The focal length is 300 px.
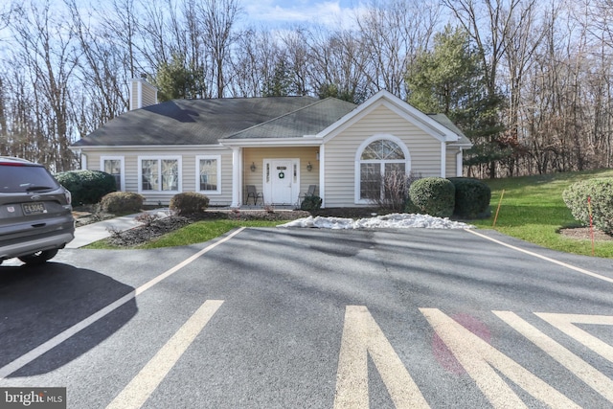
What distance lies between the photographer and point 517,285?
4.21 m

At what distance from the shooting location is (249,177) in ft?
47.7

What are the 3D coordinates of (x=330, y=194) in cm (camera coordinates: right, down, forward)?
(97, -38, 1213)

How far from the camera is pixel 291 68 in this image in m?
28.1

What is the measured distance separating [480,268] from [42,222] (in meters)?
6.67

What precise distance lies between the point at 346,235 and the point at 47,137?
2689 cm

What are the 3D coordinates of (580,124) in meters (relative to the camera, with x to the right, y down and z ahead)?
(19.06, -5.52, 21.12)

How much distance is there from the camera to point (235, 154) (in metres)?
13.0

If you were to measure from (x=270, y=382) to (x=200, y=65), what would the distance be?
30721mm

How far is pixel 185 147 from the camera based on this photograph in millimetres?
14203

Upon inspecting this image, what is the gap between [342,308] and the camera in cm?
340

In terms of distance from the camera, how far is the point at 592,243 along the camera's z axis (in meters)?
6.10

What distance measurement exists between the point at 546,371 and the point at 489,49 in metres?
30.3

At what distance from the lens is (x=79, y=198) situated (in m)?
12.7

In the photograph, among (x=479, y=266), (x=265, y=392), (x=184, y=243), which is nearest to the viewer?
(x=265, y=392)

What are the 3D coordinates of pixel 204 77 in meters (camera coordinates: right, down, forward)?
(-9.10, -11.36, 27.12)

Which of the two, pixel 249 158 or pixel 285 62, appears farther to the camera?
pixel 285 62

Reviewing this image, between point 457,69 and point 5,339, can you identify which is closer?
point 5,339

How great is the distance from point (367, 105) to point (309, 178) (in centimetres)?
425

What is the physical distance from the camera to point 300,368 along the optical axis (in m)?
2.28

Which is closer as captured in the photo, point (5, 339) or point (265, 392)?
point (265, 392)

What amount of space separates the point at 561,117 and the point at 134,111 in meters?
27.8

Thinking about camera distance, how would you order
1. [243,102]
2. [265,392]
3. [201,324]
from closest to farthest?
[265,392] → [201,324] → [243,102]
